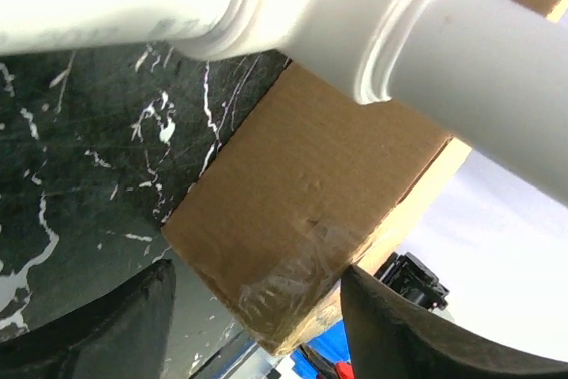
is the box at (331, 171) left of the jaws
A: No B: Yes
A
